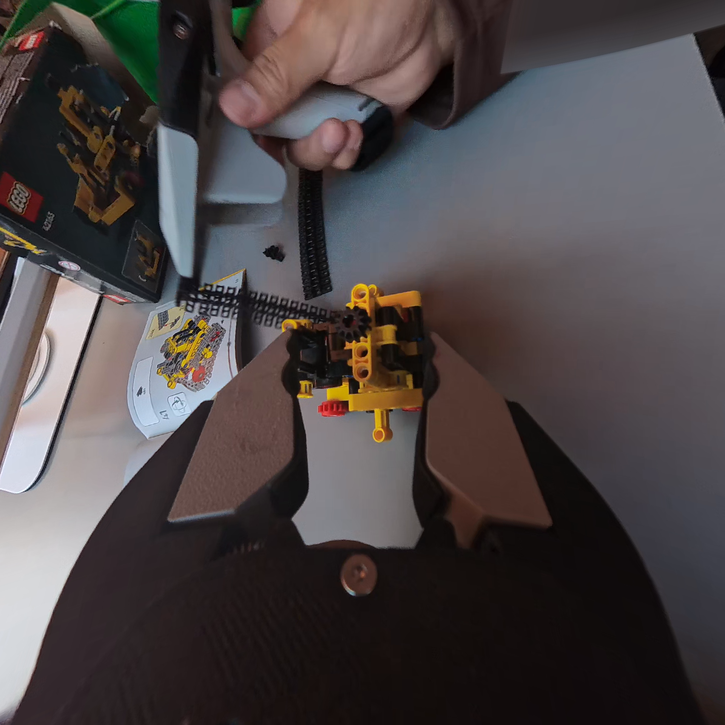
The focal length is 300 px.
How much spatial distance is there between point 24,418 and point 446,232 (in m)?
0.422

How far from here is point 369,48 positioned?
149mm

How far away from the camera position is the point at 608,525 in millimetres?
61

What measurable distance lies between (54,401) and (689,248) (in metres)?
0.481

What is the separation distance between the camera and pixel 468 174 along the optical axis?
0.200 meters

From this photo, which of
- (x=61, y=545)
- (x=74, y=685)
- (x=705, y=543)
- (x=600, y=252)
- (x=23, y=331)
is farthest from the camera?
(x=61, y=545)

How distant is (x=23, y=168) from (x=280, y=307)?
18.6 centimetres

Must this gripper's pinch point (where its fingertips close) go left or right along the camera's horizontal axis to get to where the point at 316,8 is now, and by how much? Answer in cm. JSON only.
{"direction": "left", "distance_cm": 2.0}

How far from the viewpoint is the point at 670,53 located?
0.173 m

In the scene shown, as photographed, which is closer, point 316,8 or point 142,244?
point 316,8

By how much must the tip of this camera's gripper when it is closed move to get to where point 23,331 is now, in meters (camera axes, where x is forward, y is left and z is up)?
(0.068, 0.246, 0.007)

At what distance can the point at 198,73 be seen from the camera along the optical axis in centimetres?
13.6

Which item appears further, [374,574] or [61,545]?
[61,545]

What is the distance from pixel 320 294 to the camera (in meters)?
0.216

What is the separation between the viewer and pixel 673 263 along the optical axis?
14.7 centimetres

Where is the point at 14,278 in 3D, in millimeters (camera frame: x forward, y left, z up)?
(230, 263, 63)

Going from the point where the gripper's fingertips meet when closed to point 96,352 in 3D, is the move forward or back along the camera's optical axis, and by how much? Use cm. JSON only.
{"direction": "forward", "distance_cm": 14.0}

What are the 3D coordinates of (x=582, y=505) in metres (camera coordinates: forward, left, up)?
(0.064, -0.046, -0.030)

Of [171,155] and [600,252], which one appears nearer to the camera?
[171,155]

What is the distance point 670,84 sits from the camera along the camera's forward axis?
0.169 m

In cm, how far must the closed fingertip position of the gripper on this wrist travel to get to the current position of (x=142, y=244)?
23.7

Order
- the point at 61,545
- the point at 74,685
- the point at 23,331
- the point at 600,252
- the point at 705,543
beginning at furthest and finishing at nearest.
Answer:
1. the point at 61,545
2. the point at 23,331
3. the point at 600,252
4. the point at 705,543
5. the point at 74,685

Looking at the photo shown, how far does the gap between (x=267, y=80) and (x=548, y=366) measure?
0.194m

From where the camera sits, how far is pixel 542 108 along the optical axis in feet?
0.634

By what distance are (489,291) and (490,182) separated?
7.5 centimetres

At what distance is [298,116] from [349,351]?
0.144m

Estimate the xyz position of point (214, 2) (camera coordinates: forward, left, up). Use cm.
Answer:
(13.9, 6.8, 16.5)
